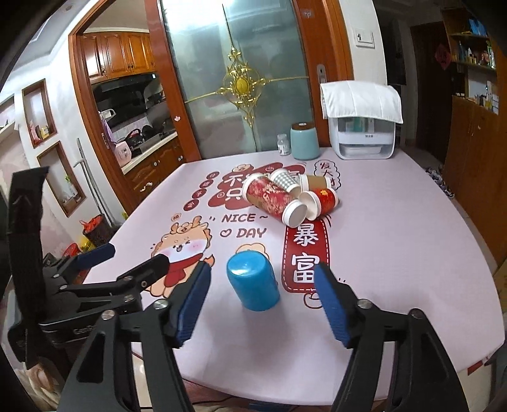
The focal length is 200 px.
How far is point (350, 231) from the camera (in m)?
0.414
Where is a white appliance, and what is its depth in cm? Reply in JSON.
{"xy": [363, 112], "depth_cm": 52.3}
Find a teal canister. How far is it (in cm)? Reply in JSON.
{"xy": [303, 133], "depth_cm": 66.6}
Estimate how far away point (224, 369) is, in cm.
23.7
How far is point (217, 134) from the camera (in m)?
0.918
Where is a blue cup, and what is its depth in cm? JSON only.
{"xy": [250, 275], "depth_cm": 25.9}
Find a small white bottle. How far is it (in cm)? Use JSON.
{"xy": [284, 145], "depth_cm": 77.9}
